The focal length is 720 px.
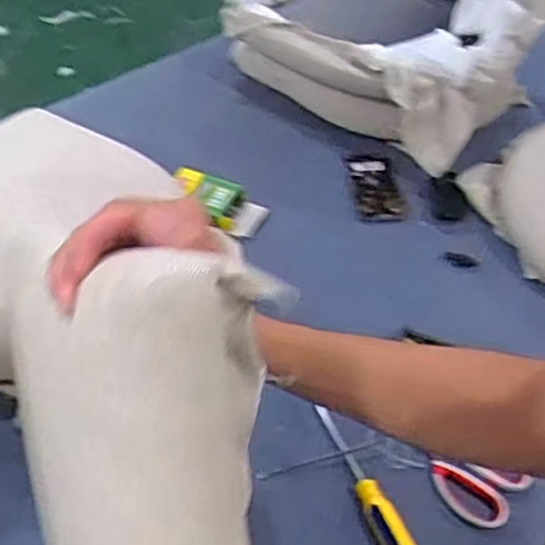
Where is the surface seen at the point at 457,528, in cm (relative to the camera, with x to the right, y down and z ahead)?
(20.3, 28.1, 81.7)

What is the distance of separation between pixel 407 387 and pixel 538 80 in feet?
3.411

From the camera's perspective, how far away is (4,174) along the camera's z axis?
39.96 inches

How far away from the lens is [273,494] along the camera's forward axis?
838mm

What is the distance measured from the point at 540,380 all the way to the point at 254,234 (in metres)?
0.652

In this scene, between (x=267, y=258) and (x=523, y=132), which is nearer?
(x=267, y=258)

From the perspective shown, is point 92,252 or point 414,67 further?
point 414,67

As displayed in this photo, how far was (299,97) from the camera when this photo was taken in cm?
127.6

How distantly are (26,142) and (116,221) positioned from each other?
29.12 inches

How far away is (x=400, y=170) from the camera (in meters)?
1.191

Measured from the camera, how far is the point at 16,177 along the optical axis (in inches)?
39.99

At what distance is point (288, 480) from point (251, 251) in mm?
345

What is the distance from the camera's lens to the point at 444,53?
3.715 ft

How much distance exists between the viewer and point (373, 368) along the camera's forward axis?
465 mm

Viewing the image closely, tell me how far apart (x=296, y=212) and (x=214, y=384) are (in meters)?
0.809

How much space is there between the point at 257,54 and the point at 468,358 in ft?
2.956

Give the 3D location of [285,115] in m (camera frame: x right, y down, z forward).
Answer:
(0.023, -0.280, 1.282)

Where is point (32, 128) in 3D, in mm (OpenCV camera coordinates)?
(-365, -218, 1082)

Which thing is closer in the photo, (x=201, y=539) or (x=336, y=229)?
(x=201, y=539)

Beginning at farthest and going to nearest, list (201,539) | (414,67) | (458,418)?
(414,67) > (458,418) > (201,539)

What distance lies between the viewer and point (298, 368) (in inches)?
17.72

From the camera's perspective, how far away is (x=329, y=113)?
125.6cm

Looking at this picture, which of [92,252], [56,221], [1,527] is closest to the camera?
[92,252]
